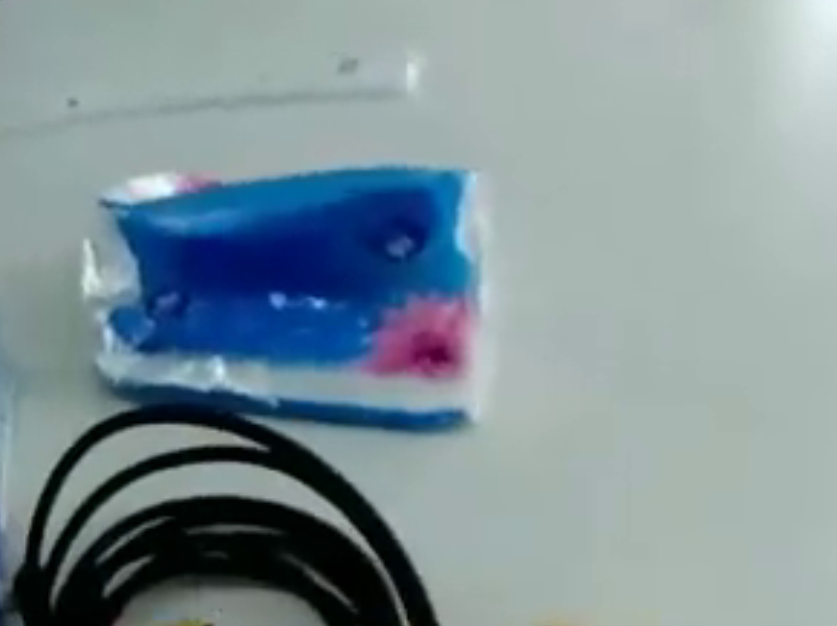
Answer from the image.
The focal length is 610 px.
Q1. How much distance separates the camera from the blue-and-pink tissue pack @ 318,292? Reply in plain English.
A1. 0.200 metres from the camera.

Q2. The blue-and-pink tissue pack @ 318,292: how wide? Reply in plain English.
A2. Close to 0.074 metres.

